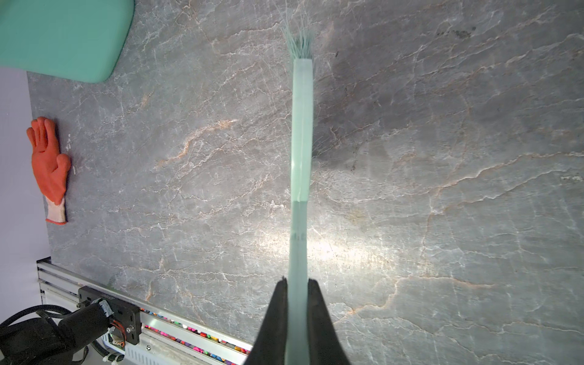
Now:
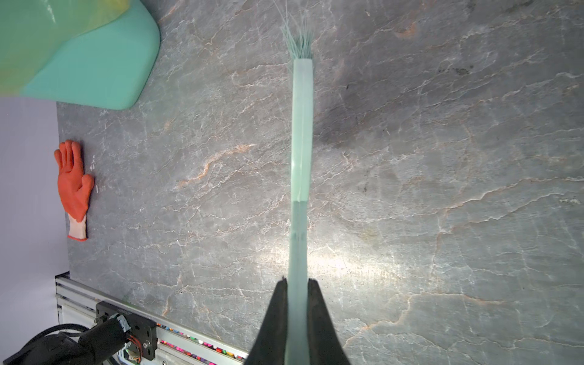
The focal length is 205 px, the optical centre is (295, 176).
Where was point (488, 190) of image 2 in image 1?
[485, 167]
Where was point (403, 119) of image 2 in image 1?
[396, 90]
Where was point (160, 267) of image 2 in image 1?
[141, 251]
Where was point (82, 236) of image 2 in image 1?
[61, 220]
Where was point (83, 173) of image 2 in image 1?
[58, 153]
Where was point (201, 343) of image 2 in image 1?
[185, 328]
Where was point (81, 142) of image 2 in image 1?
[55, 120]
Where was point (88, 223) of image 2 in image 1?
[66, 206]
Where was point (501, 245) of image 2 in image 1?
[495, 226]
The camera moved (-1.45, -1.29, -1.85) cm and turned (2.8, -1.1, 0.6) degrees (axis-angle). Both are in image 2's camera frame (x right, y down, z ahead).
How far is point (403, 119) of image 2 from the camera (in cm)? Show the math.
Match in image 1: (396, 90)
Lens distortion: small
Without the rotation = (396, 90) rotated by (-2.8, 1.1, -0.6) degrees = (398, 100)
Disparity in y = 100 - 119 = -19 px
Pixels from centre = 100 - 176 = -76 px
Depth = (focal length · move down - pixels from centre · move ahead) / disparity = (205 · (-1.29) - (-76) · (-1.85)) / (-19) = (-264.45 - 140.6) / (-19) = -405.05 / (-19) = 21.3 cm
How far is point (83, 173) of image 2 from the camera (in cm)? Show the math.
Match in image 1: (58, 153)
Lens distortion: small
Without the rotation = (58, 153) rotated by (-2.8, 1.1, -0.6) degrees = (68, 166)
Disparity in x = 68 - 83 = -15 px
Pixels from centre = 68 - 295 = -227 px
Depth = (focal length · move right - pixels from centre · move ahead) / disparity = (205 · (-1.45) - (-227) · (-1.85)) / (-15) = (-297.25 - 419.95) / (-15) = -717.2 / (-15) = 47.8 cm
